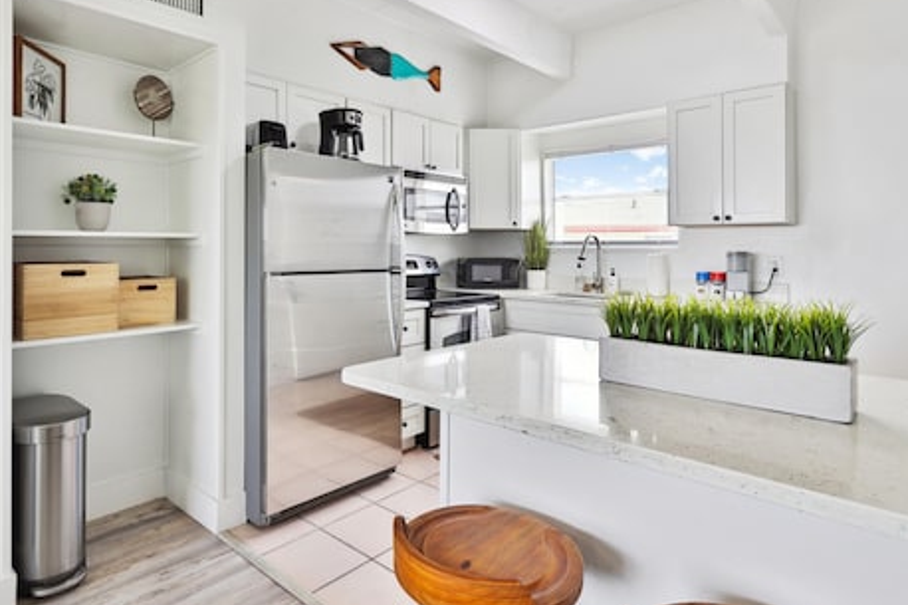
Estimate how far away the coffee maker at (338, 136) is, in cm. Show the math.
Opposite edges: (343, 107), (343, 158)
Physical size ≈ 29.4 cm
Apparent size = 158 − 107 = 51 px
Focal length ≈ 580 px
Distance = focal length × physical size / apparent size = 580 × 29.4 / 51 = 334.4 cm
